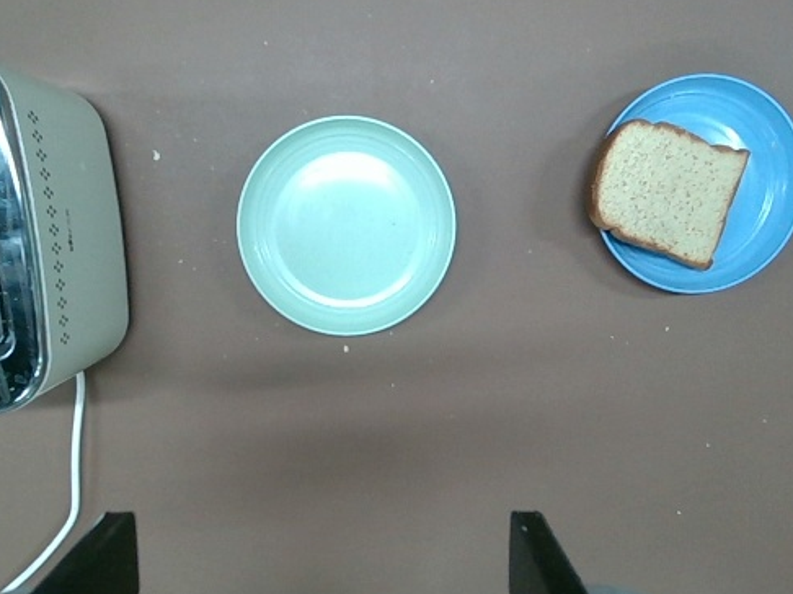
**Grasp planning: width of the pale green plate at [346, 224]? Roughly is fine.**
20 cm

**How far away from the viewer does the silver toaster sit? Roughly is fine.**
46 cm

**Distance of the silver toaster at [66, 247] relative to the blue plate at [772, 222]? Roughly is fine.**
61 cm

